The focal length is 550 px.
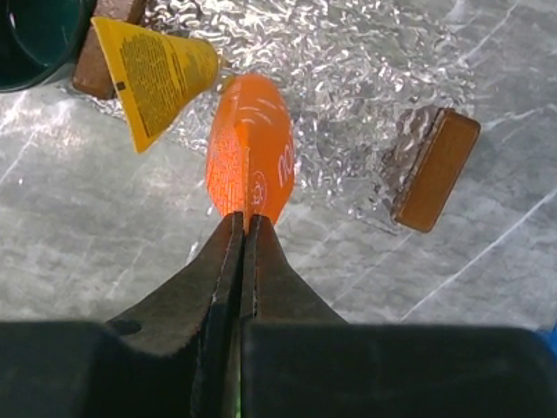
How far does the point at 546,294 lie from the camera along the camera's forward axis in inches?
14.08

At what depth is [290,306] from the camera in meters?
0.086

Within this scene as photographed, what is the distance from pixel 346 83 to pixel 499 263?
0.498 feet

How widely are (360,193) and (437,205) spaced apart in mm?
88

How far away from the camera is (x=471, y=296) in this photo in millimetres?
361

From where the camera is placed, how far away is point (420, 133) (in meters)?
0.269

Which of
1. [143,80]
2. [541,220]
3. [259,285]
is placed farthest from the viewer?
[541,220]

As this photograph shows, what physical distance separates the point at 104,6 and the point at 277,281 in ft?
0.655

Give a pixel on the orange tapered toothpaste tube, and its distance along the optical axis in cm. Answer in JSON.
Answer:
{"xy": [253, 157], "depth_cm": 16.1}

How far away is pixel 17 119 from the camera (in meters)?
0.348

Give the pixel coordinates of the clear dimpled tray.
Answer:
[339, 60]

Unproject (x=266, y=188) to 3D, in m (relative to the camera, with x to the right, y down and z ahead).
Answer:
(-0.004, -0.006, 0.164)

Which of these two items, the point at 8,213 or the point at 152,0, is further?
the point at 8,213

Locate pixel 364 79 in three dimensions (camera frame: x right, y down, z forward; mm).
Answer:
(52, -79, 327)

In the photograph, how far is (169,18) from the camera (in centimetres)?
32.4

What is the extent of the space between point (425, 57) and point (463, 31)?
0.027 m

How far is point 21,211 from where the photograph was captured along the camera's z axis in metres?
0.364

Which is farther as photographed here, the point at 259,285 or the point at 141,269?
the point at 141,269

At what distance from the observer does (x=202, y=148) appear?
0.344 meters
